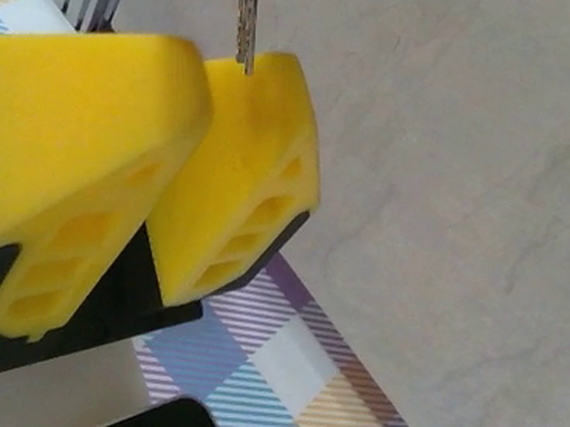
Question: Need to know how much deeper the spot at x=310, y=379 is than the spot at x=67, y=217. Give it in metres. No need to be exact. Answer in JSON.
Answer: {"value_m": 0.67}

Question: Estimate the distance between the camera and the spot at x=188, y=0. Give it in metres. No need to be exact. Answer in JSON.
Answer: {"value_m": 0.58}

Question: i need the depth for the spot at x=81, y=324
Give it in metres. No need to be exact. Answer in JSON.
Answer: {"value_m": 0.14}

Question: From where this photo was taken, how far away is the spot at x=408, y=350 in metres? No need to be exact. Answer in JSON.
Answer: {"value_m": 0.64}

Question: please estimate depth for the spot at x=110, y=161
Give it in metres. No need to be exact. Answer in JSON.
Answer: {"value_m": 0.08}

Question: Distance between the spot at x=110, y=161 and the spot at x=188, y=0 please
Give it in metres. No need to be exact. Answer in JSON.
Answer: {"value_m": 0.54}

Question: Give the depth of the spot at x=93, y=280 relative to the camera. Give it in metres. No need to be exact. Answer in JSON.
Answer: {"value_m": 0.11}

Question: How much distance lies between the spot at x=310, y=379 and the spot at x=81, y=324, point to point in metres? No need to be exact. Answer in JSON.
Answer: {"value_m": 0.64}

